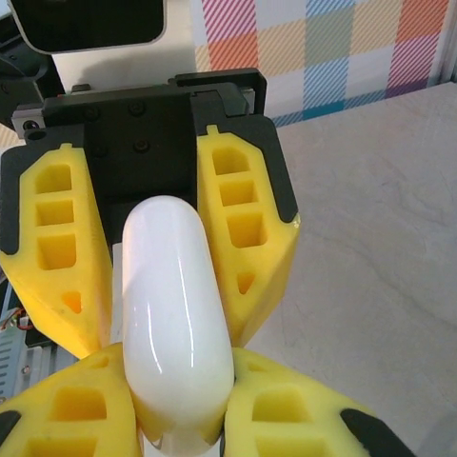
What is the distance that the fingertips are from the charging case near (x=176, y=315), in centimetres? Roughly is fine. Number only.
3
